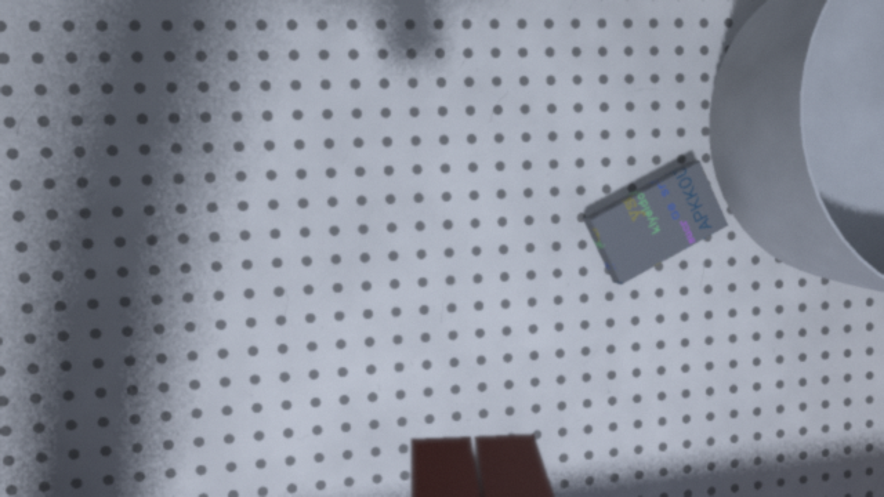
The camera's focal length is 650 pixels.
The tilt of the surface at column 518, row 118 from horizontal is 0 deg.
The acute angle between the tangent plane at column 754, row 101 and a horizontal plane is 88 deg.
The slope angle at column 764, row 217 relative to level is 87 deg.
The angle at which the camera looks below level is 80 deg.
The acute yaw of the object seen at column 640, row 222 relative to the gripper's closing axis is 26 deg.
